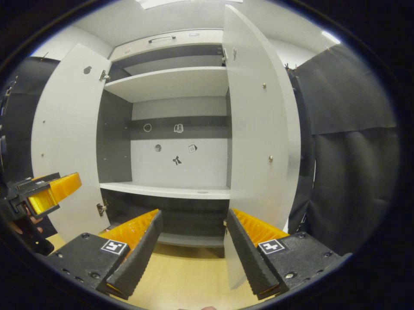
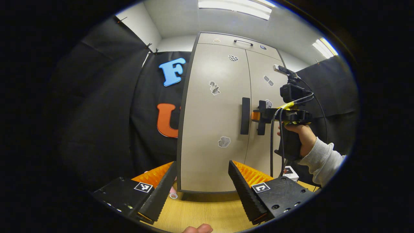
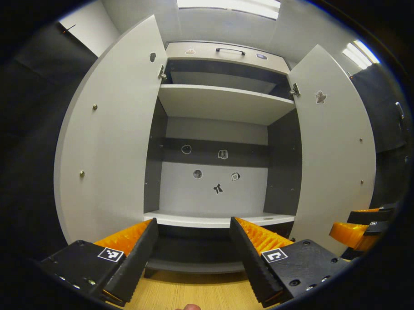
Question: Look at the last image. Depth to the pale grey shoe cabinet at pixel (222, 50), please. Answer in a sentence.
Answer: From the look of it, the pale grey shoe cabinet at pixel (222, 50) is 38.0 cm from the camera.

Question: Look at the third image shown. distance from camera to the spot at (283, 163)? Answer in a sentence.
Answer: From the lens, the spot at (283, 163) is about 46.0 cm away.

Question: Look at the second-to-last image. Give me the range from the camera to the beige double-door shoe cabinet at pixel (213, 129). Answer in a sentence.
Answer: The camera is separated from the beige double-door shoe cabinet at pixel (213, 129) by 34.6 cm.

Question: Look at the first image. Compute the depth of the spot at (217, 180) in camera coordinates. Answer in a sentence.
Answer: In camera coordinates, the spot at (217, 180) has a depth of 61.2 cm.

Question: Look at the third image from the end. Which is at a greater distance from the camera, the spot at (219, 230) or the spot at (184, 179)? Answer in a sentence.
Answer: Checking the spot at (219, 230) against the spot at (184, 179), the farther from the camera turns out to be the spot at (184, 179).

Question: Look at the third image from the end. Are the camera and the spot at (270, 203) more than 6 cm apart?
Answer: yes

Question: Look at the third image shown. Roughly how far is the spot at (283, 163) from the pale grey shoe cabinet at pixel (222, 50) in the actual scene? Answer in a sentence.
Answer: A straight line from the spot at (283, 163) to the pale grey shoe cabinet at pixel (222, 50) would be 49.7 cm long.

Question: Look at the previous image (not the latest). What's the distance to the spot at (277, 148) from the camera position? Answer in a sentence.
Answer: From where the picture was taken, the spot at (277, 148) is about 34.8 cm away.

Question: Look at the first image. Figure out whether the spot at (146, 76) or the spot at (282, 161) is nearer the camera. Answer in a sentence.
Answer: Depth-wise, of the spot at (282, 161) and the spot at (146, 76), the nearer is the spot at (282, 161).

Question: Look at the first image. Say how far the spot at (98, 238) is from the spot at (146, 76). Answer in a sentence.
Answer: The direct distance between the spot at (98, 238) and the spot at (146, 76) works out to 49.2 cm.

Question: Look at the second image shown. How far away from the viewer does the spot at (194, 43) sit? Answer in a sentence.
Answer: The spot at (194, 43) lies at roughly 37.1 cm from the camera.

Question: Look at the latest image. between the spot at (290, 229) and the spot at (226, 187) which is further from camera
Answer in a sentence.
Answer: Seen from the camera, of the spot at (290, 229) and the spot at (226, 187) the further one is the spot at (226, 187).

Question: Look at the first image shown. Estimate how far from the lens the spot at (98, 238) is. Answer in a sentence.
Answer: From the look of it, the spot at (98, 238) is 5.6 cm from the camera.

